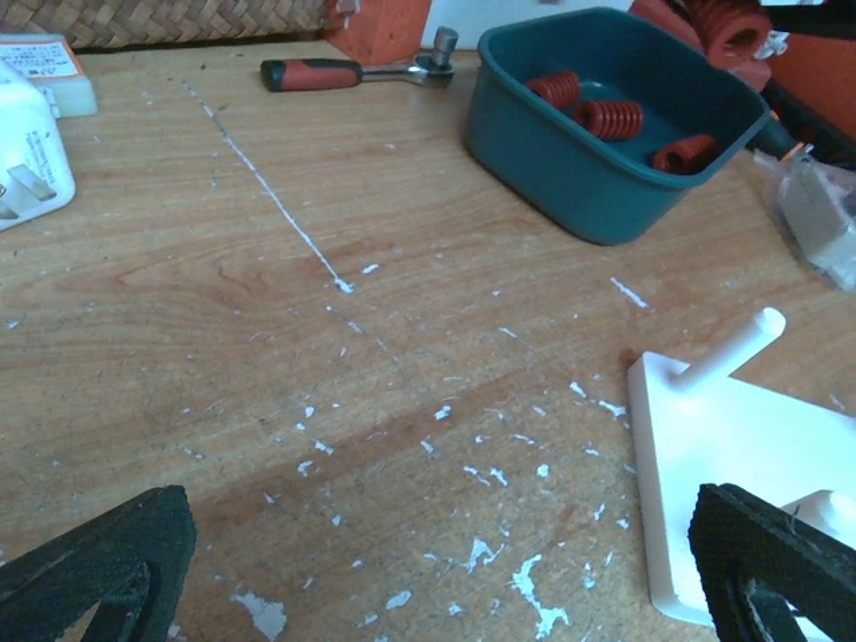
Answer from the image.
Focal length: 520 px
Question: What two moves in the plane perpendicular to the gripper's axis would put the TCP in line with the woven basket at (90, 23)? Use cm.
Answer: left 19.3 centimetres and up 10.0 centimetres

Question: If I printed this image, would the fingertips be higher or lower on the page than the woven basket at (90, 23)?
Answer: lower

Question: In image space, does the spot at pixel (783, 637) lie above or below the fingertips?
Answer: below

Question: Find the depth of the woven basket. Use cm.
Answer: ~28.1 centimetres

